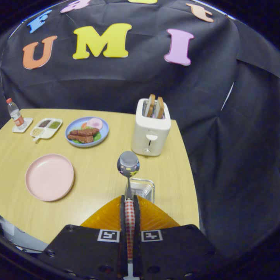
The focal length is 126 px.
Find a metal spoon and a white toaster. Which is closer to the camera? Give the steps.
Metal spoon: pixel (128, 165), depth ≈ 18.5 cm
White toaster: pixel (151, 130), depth ≈ 40.4 cm
Comparison: 18.5 < 40.4
Answer: metal spoon
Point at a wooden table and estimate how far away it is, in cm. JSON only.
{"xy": [98, 171], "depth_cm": 43.1}
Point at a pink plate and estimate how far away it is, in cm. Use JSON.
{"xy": [49, 177], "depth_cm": 36.8}
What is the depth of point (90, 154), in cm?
48.7
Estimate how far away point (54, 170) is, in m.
0.392
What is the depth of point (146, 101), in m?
0.521
